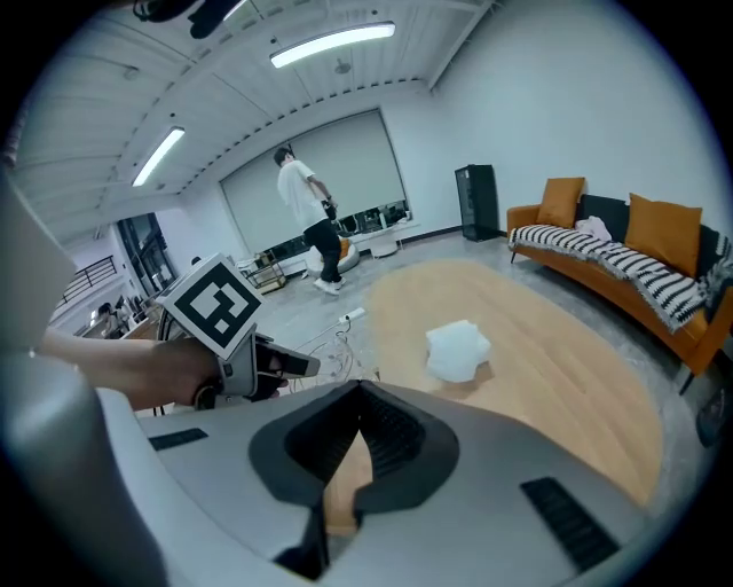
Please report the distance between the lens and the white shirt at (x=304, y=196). 155.3 centimetres
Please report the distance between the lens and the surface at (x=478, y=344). 26.2 centimetres
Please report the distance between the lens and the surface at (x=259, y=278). 312.3 centimetres
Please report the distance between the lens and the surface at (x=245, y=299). 13.2 centimetres
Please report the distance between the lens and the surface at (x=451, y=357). 26.4 centimetres
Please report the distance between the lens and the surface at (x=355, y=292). 185.6 centimetres
